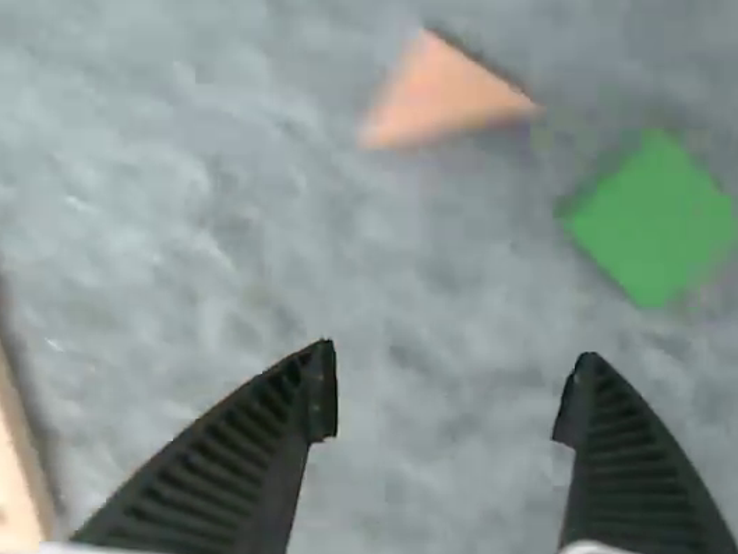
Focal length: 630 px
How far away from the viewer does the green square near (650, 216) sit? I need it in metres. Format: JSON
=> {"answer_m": 0.17}
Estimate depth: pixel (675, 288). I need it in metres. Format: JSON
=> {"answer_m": 0.17}
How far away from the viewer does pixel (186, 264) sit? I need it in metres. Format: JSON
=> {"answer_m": 0.18}
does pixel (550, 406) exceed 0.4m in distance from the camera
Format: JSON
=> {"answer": false}
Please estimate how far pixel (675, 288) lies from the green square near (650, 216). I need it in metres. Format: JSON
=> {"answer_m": 0.02}
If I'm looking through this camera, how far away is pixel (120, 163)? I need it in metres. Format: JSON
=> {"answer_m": 0.18}
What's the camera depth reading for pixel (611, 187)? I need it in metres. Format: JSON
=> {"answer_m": 0.17}
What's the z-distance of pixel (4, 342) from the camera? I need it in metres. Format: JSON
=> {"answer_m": 0.19}
